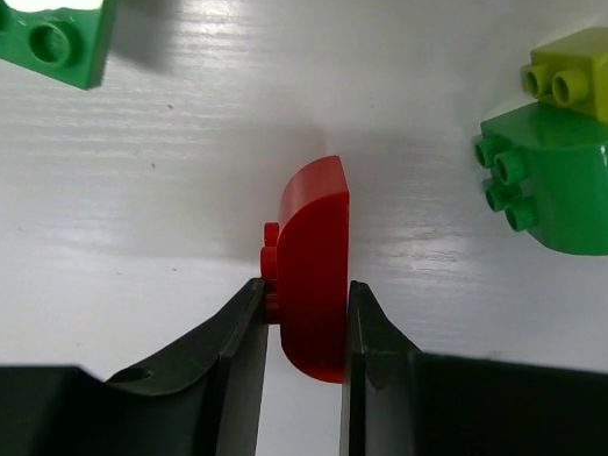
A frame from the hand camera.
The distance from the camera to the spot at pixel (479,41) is 137 mm.
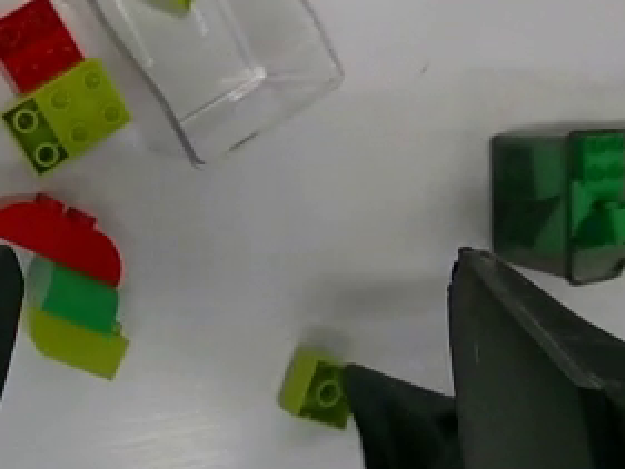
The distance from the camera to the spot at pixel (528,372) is 99 mm.
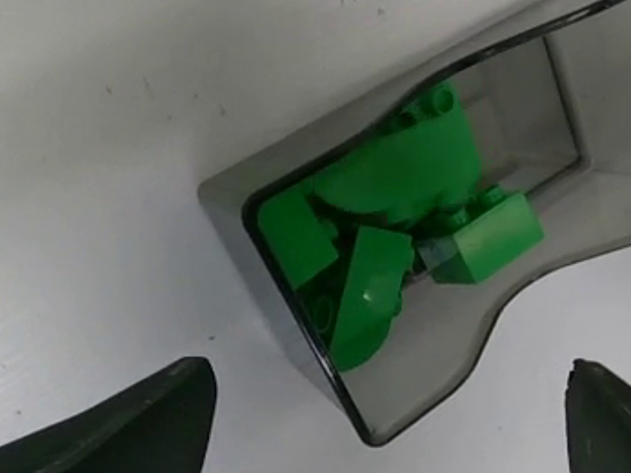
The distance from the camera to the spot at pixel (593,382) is 118 mm.
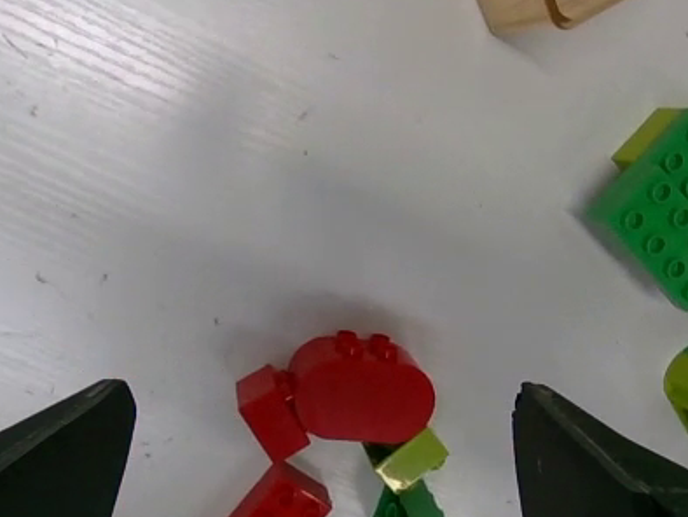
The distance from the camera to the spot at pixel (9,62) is 273 mm.
